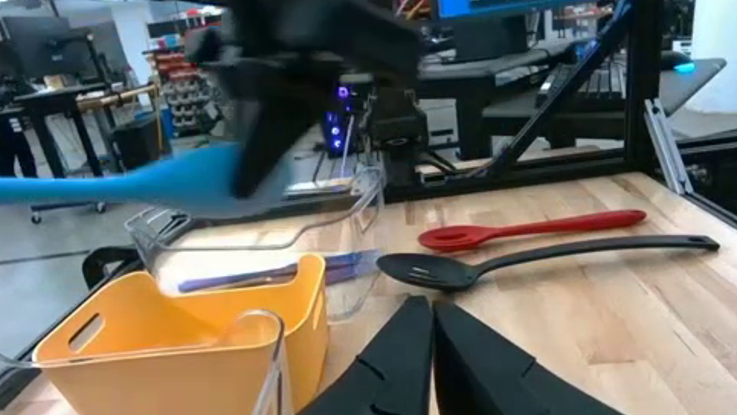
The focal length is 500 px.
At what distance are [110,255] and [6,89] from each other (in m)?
3.932

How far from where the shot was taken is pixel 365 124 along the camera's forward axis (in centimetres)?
71.9

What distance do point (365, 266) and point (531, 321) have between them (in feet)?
0.669

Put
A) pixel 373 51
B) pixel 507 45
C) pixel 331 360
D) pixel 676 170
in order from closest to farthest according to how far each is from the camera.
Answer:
pixel 373 51 → pixel 331 360 → pixel 676 170 → pixel 507 45

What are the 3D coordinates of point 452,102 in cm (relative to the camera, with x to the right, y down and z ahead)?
(18.0, -22.3, 106.3)

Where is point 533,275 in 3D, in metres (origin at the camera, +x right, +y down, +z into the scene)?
(0.163, 0.067, 0.481)

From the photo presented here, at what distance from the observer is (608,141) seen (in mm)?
787

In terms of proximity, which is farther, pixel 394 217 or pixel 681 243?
pixel 394 217

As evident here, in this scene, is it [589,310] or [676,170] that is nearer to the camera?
[589,310]

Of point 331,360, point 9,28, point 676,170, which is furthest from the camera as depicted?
point 9,28

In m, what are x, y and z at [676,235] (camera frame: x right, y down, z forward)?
(0.308, 0.028, 0.480)

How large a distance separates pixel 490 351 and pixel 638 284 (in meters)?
0.427

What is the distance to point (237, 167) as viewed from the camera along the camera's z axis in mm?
241

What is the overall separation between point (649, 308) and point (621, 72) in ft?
1.643

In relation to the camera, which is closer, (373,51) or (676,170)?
(373,51)

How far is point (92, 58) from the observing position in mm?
3695

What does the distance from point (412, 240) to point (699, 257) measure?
0.298 meters

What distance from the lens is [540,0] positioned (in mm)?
1180

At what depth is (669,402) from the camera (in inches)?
12.28

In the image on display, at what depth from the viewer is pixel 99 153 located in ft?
12.153

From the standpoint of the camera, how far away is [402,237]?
0.609 meters

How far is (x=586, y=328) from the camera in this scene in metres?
0.393

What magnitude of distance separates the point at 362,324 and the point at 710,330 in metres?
0.285
